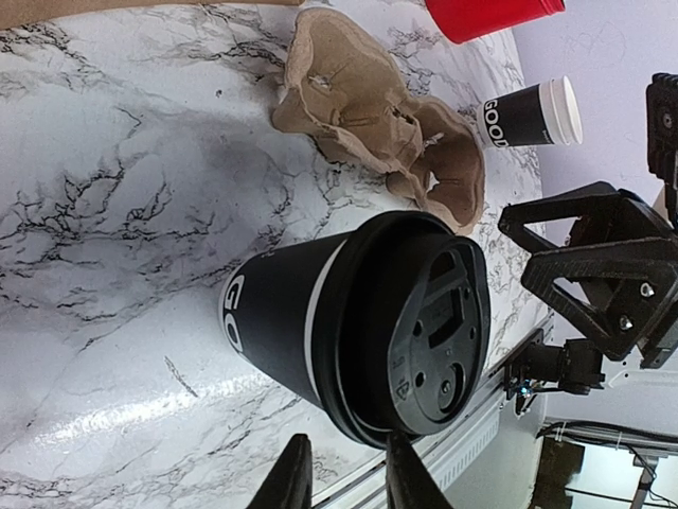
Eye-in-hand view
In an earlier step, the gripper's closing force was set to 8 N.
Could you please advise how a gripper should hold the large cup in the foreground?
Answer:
Gently, without squeezing its sides
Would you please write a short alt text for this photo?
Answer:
A lidded black paper cup lies on its side on a marble-patterned surface near a moulded cardboard carrier and robotic parts.
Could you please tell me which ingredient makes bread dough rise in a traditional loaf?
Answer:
Yeast
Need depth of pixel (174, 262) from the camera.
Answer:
16.8 cm or so.
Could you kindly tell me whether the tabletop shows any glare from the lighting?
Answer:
Yes, a bright streak of glare
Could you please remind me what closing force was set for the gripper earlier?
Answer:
8 N
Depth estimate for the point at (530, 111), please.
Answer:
35.8 cm from the camera.
